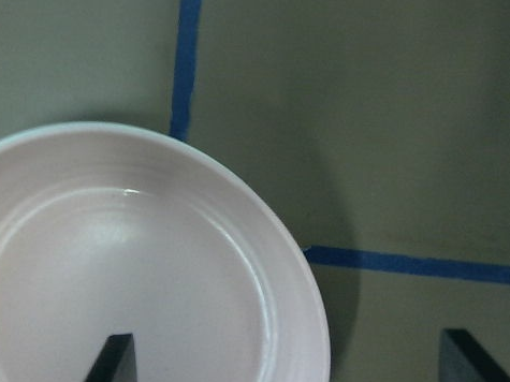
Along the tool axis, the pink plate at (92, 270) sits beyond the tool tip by 8.8 centimeters.
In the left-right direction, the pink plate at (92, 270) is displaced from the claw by 8.9 centimeters to the left.
